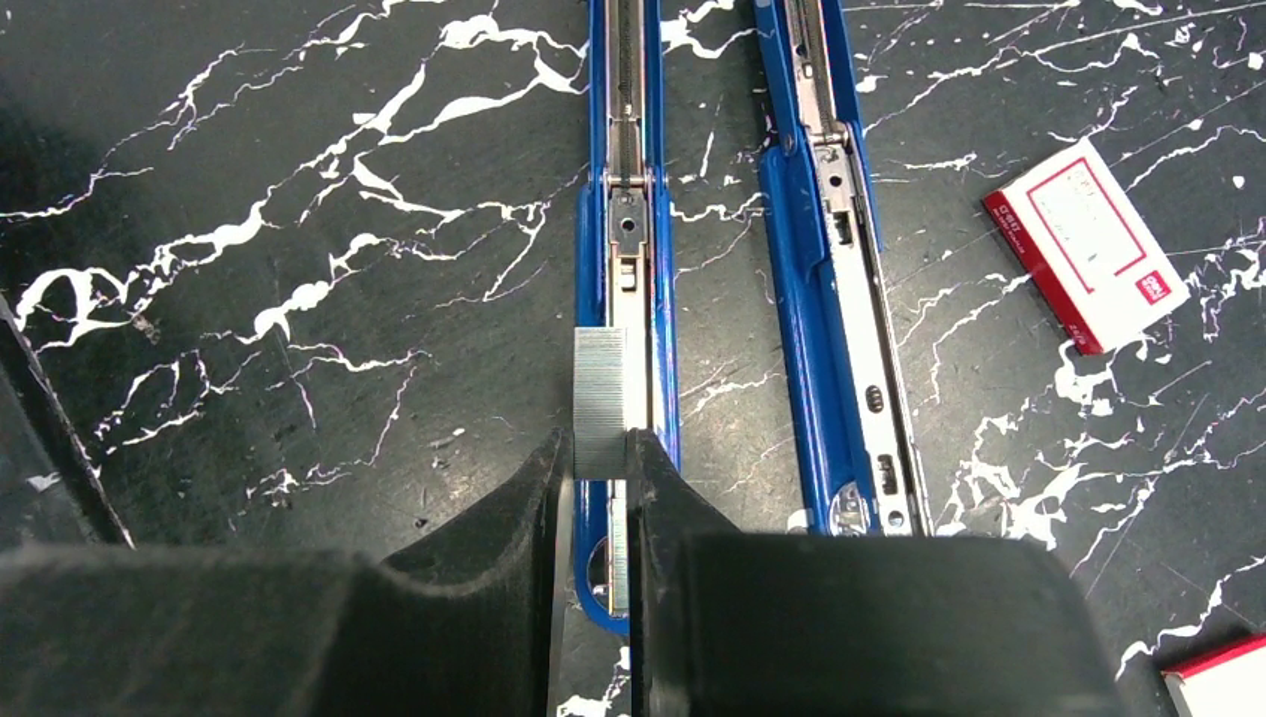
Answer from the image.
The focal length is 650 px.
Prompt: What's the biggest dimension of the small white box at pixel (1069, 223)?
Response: 69 millimetres

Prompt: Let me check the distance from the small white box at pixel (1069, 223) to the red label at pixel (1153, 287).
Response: 37 millimetres

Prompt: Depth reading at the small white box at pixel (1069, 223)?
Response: 227 millimetres

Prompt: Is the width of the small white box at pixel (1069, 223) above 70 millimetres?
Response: No

